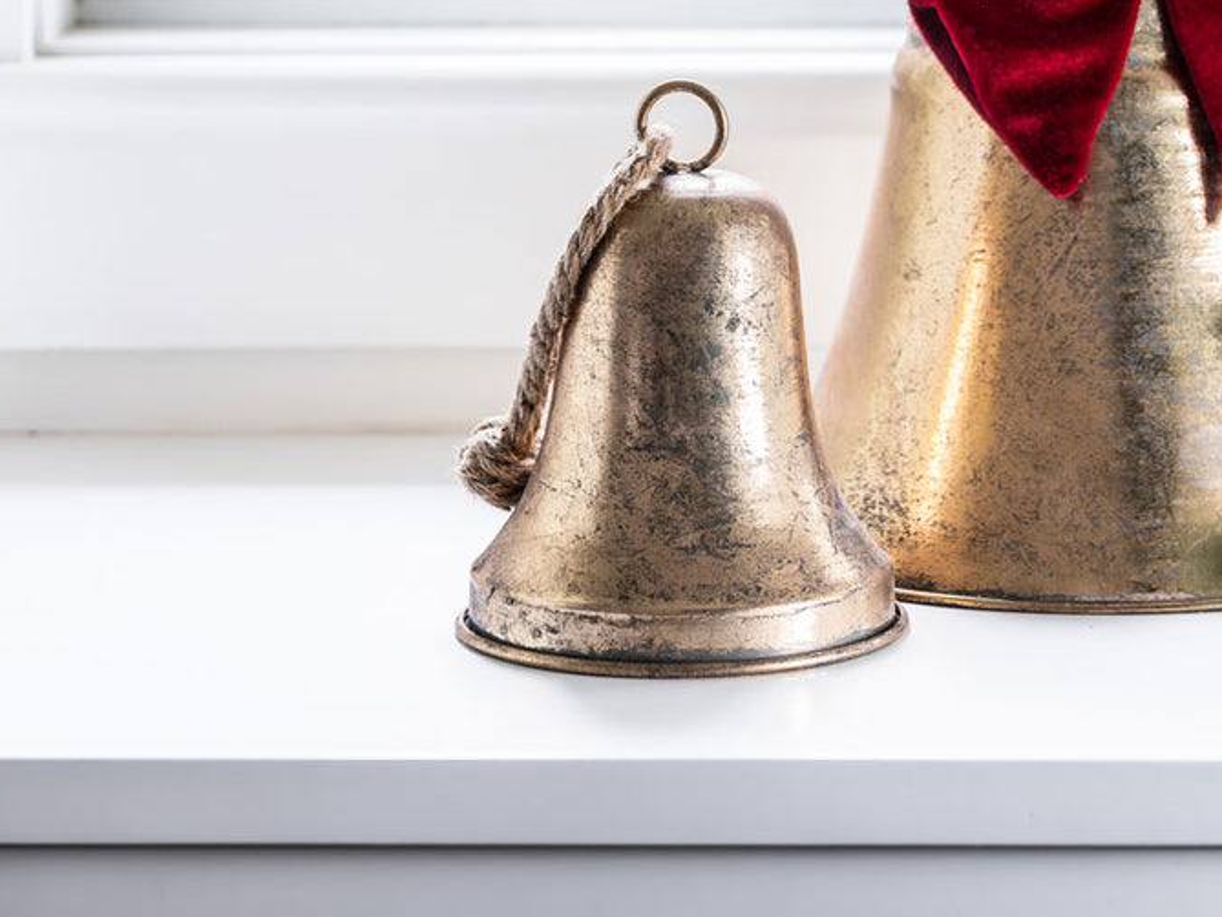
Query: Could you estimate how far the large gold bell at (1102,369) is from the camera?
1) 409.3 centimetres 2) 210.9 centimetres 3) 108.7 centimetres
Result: 3
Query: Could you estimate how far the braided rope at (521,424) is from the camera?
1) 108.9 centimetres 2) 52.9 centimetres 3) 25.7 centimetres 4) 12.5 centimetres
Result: 1
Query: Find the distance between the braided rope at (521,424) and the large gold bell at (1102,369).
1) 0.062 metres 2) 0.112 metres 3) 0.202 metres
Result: 3
